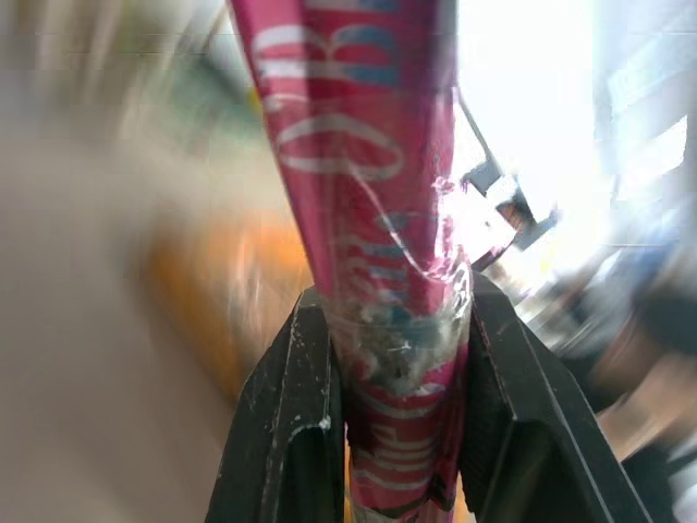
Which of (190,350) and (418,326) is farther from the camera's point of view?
(190,350)

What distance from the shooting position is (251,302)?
0.25 m

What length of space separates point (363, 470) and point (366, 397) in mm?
17

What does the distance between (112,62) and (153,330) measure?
149mm

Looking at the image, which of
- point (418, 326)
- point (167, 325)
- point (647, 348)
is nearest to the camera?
point (418, 326)

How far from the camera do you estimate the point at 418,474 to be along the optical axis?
6.9 cm

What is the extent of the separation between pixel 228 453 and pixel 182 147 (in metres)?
0.35

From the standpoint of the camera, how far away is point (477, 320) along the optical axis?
0.221 feet

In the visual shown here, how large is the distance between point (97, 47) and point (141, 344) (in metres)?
0.15

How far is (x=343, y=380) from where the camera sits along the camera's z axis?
0.06m

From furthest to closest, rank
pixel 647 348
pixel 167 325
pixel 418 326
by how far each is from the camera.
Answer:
pixel 647 348
pixel 167 325
pixel 418 326

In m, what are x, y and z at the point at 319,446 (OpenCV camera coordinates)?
(-0.004, 0.024, 0.056)

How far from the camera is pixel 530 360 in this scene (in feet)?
0.20

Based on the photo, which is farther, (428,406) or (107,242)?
(107,242)

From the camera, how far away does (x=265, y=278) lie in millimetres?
279

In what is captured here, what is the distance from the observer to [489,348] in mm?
63

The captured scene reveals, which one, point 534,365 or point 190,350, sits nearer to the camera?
point 534,365

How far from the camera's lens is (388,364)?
59 millimetres

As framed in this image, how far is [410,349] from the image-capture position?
0.06 metres

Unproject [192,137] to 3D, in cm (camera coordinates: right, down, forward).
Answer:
(-13.0, -10.3, 35.5)

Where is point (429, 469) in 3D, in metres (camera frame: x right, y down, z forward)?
(0.013, 0.033, 0.069)

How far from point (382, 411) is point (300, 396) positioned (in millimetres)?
13
